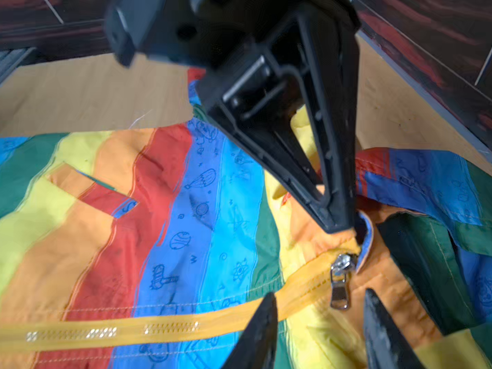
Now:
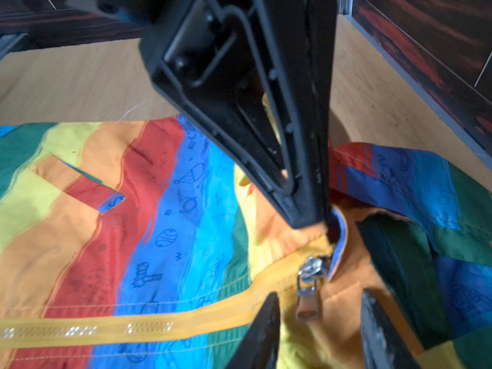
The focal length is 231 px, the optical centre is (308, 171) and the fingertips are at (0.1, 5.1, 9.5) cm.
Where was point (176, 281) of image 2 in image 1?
[193, 283]
